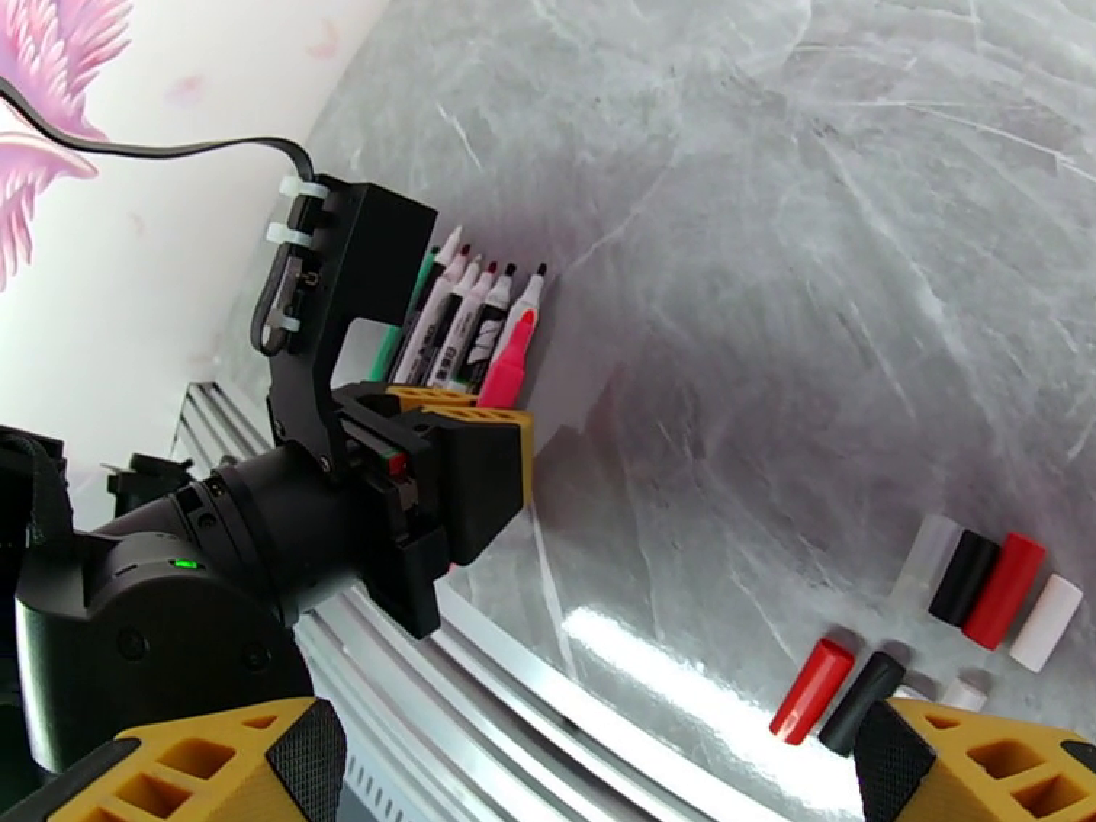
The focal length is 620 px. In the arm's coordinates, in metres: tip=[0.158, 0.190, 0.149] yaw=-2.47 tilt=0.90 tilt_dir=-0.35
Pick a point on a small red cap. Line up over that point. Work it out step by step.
Small red cap: at (828, 667)
Spot straight below the gripper: (808, 655)
Offset right in the image ~ 0.008 m
Offset up in the image ~ -0.004 m
Image right, in the arm's axes = (cos(yaw), sin(yaw)) = (cos(-2.47), sin(-2.47)) = (-0.783, -0.622)
Image up, in the arm's axes = (-sin(yaw), cos(yaw)) = (0.622, -0.783)
Move = offset right * image right + offset up * image up = 0.008 * (-0.783, -0.622) + (-0.004) * (0.622, -0.783) = (-0.009, -0.002) m
Goal = tip + move = (0.158, 0.190) + (-0.009, -0.002) = (0.149, 0.188) m
Length of the move = sqrt((-0.009)**2 + (-0.002)**2) = 0.009 m
Already lined up (within 0.02 m)? 0.009 < 0.02, so yes
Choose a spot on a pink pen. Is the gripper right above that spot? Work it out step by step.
Pink pen: at (505, 375)
Spot straight below the gripper: (808, 655)
Offset right in the image ~ -0.139 m
Offset up in the image ~ 0.131 m
Image right, in the arm's axes = (cos(yaw), sin(yaw)) = (cos(-2.47), sin(-2.47)) = (-0.783, -0.622)
Image up, in the arm's axes = (-sin(yaw), cos(yaw)) = (0.622, -0.783)
Move = offset right * image right + offset up * image up = -0.139 * (-0.783, -0.622) + 0.131 * (0.622, -0.783) = (0.190, -0.016) m
Goal = tip + move = (0.158, 0.190) + (0.190, -0.016) = (0.348, 0.174) m
Length of the move = sqrt(0.190**2 + (-0.016)**2) = 0.191 m
Lined up (within 0.02 m)? 0.191 >= 0.02, so no
